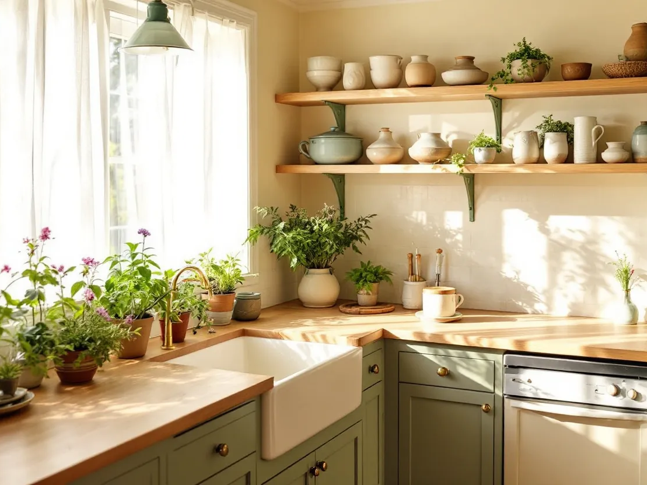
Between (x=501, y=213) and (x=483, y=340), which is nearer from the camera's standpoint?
(x=483, y=340)

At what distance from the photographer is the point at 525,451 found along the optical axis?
9.97ft

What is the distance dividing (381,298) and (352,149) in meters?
0.81

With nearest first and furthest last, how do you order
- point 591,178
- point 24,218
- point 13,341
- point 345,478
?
point 13,341 < point 24,218 < point 345,478 < point 591,178

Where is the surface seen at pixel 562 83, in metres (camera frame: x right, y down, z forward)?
(1.05, -0.70, 3.31)

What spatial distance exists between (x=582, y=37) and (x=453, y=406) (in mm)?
1797

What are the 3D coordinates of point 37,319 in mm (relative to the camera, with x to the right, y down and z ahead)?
(-959, 259, 2547)

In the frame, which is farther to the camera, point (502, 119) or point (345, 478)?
point (502, 119)

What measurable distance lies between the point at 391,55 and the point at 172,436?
2.43 metres

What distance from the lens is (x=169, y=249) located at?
3.19 meters

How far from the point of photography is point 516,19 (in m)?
3.62

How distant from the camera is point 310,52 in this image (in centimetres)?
410

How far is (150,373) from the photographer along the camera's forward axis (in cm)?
245

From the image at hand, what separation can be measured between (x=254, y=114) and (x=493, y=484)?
2.02 metres

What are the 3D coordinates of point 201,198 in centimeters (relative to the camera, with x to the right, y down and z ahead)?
(-55, -20, 340)

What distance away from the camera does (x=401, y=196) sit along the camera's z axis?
3930 millimetres

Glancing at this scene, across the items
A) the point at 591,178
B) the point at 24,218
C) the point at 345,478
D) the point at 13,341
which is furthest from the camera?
the point at 591,178

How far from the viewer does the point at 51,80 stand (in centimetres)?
259

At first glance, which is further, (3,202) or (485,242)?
(485,242)

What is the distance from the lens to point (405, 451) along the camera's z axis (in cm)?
329

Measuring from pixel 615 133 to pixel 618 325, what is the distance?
88 centimetres

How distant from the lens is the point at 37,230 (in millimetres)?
2529

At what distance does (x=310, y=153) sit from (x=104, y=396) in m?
2.01
